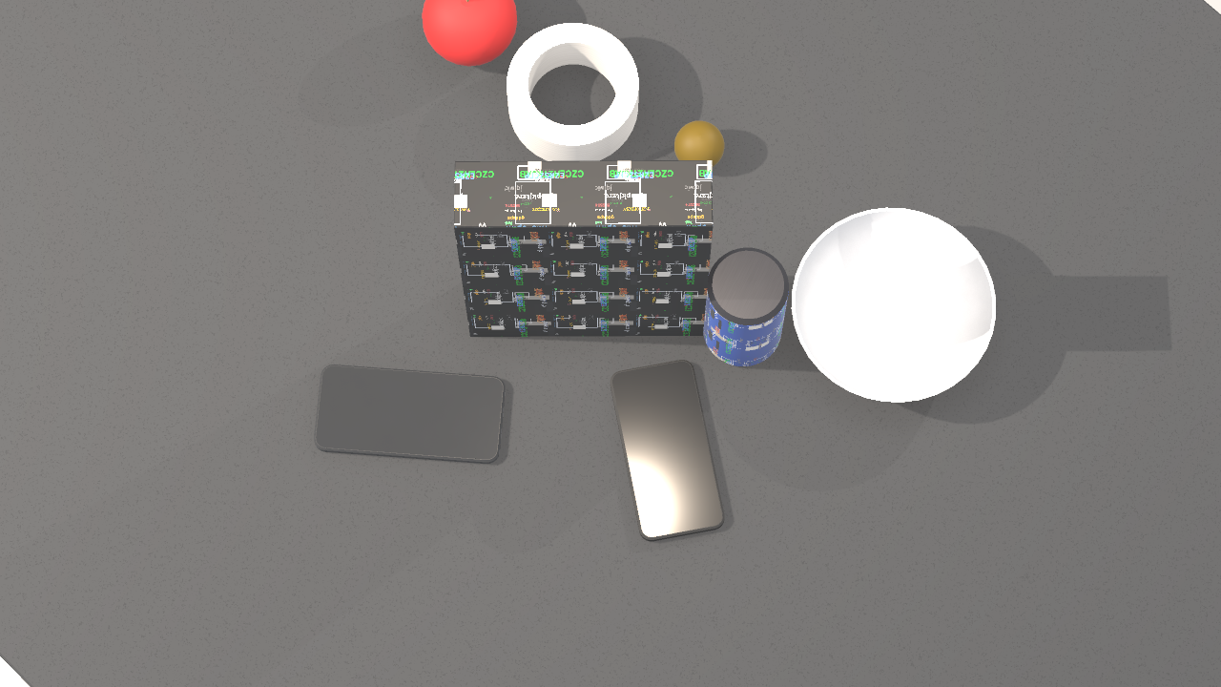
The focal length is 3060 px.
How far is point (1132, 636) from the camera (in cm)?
249.3
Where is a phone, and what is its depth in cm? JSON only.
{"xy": [667, 450], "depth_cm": 253.3}
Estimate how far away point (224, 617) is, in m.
2.499
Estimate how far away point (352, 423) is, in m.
2.540
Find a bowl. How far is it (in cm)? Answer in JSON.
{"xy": [894, 304], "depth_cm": 257.5}
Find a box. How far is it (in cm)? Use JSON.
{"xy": [584, 246], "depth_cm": 235.3}
